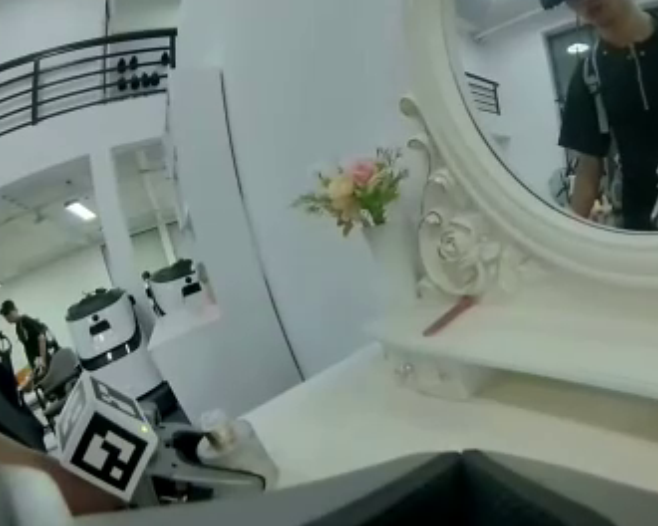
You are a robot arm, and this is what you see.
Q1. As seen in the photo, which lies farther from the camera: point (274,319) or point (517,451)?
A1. point (274,319)

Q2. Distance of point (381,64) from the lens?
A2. roughly 18.4 inches

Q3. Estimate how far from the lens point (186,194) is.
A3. roughly 56.6 inches

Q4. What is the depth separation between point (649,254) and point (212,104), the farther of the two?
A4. roughly 51.2 inches

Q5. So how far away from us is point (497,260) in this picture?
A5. roughly 14.1 inches

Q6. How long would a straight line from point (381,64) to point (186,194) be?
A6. roughly 47.5 inches

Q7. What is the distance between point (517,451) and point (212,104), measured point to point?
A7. roughly 68.8 inches

